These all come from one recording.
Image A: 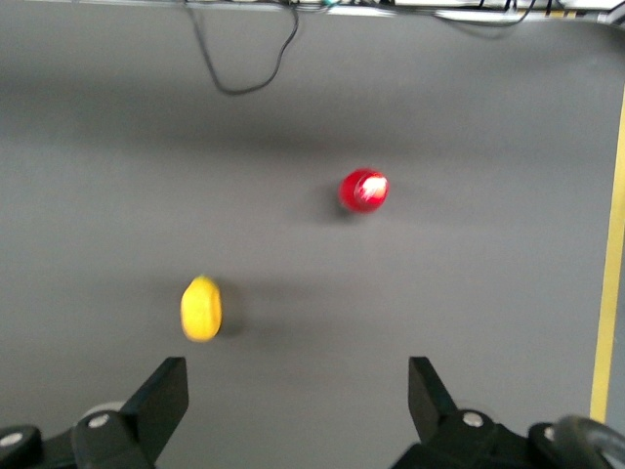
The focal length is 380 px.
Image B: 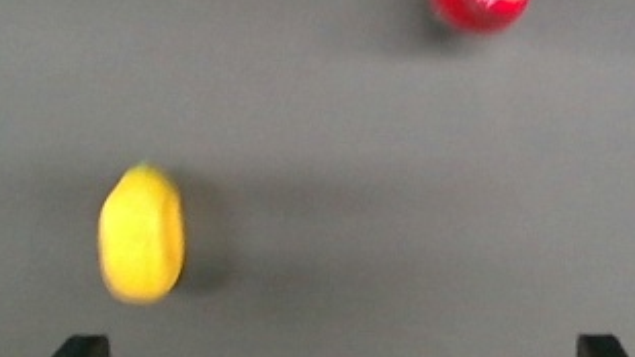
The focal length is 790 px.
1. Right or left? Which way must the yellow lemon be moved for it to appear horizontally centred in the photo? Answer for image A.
right
